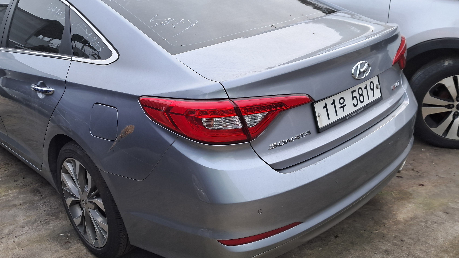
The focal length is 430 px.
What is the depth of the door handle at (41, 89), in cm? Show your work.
Endpoints: (30, 87), (54, 91)
Actual span ≈ 11.9 cm
Span in the image = √((54 - 30)² + (91 - 87)²) = 24 px
Depth = focal length × actual span / span in the image = 430 × 11.9 / 24 = 213.2 cm
